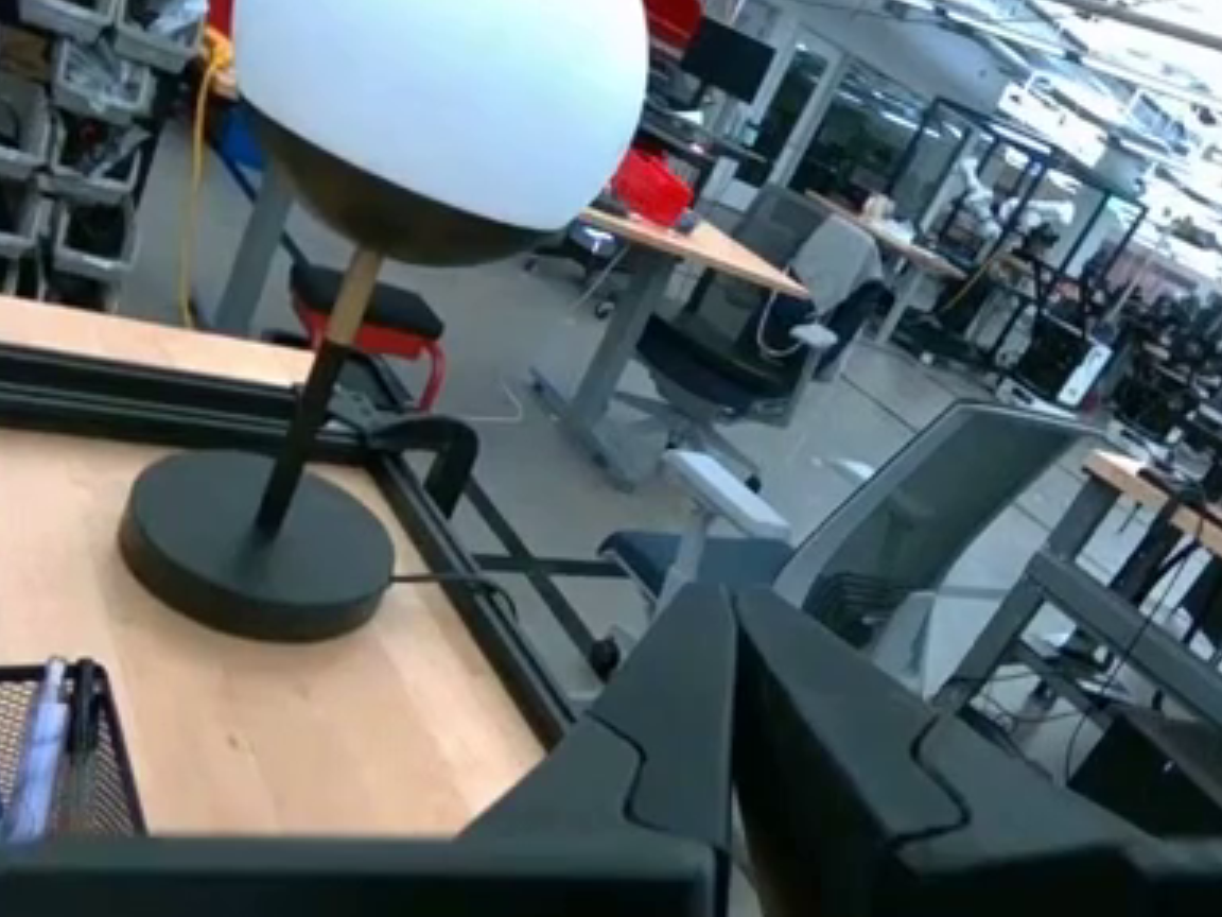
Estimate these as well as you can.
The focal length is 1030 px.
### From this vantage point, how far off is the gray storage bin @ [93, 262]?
2086 millimetres.

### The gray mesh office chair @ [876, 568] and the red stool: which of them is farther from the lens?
The red stool.

